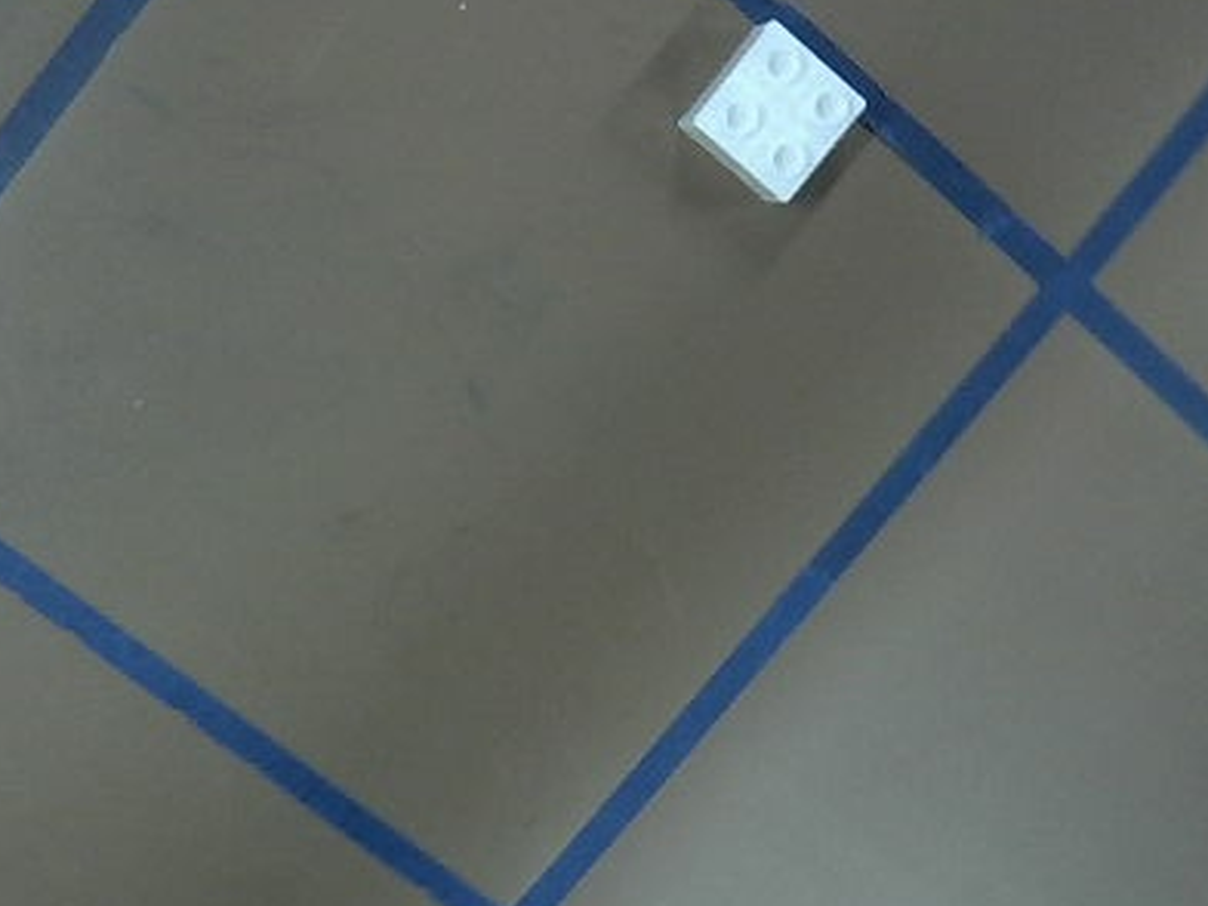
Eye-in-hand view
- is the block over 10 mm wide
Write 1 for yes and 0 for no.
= 1
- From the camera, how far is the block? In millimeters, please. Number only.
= 356
